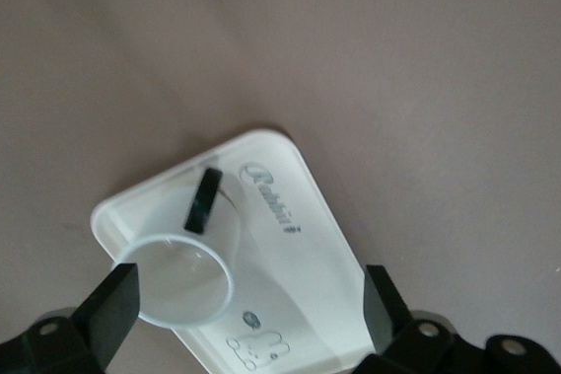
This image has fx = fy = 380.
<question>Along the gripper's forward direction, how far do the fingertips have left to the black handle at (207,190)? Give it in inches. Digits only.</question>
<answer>5.2</answer>
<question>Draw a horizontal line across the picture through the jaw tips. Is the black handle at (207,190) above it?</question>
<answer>Yep.</answer>
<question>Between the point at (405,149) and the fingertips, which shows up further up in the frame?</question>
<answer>The point at (405,149).</answer>
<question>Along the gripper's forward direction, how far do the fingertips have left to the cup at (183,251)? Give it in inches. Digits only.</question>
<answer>8.1</answer>
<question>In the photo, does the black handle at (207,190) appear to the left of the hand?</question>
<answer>Yep.</answer>
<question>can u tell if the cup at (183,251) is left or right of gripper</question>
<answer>left</answer>
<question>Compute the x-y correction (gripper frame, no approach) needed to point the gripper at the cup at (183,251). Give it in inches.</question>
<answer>3.1 to the left, 2.5 down</answer>
